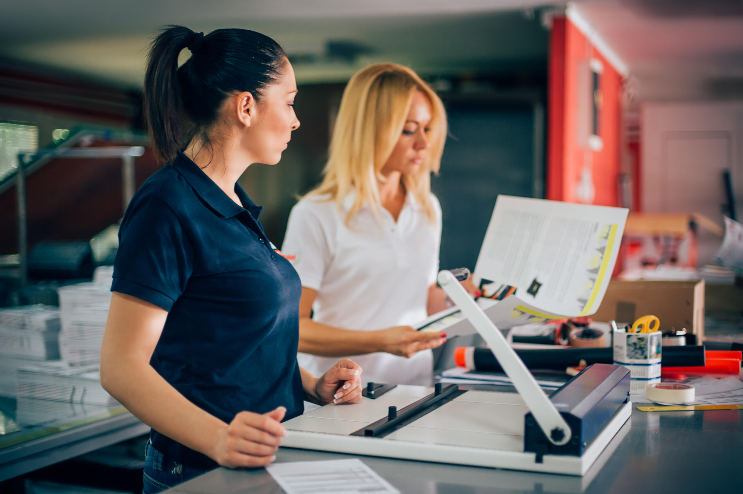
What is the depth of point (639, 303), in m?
1.992
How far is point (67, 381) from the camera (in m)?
2.115
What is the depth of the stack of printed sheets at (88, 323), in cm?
219.9
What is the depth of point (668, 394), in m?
1.269
